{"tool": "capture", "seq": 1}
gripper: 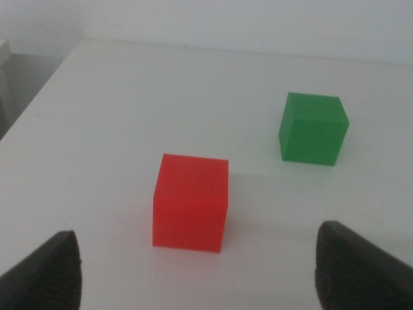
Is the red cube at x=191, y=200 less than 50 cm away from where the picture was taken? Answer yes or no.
yes

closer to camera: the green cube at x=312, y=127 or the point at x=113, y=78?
the green cube at x=312, y=127

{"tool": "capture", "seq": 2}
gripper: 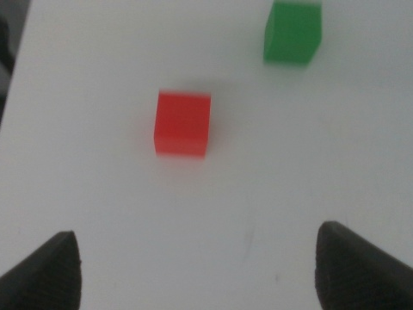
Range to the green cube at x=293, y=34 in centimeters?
38.8 cm

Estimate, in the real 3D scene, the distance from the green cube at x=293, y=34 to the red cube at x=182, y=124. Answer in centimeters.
14.6 cm

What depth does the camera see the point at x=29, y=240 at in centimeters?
36.2 cm

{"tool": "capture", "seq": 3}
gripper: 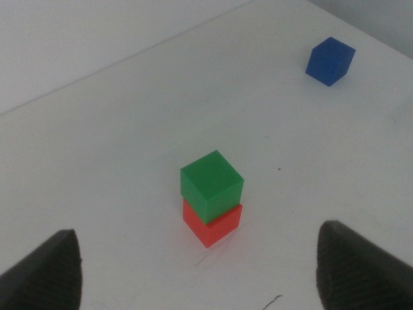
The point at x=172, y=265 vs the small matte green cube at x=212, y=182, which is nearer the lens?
the small matte green cube at x=212, y=182

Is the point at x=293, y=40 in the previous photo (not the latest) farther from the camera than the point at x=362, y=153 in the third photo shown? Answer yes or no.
no

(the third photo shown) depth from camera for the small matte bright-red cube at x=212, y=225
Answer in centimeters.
43.8 cm

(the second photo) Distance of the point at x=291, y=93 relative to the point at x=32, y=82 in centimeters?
27.8 cm

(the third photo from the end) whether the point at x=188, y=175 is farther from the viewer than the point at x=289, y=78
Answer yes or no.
no

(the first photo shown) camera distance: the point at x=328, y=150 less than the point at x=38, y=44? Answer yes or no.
yes

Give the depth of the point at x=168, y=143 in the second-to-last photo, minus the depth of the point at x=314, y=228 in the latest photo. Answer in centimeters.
-13.5 cm

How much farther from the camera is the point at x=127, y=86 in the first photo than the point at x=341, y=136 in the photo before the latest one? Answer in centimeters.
8.5 cm

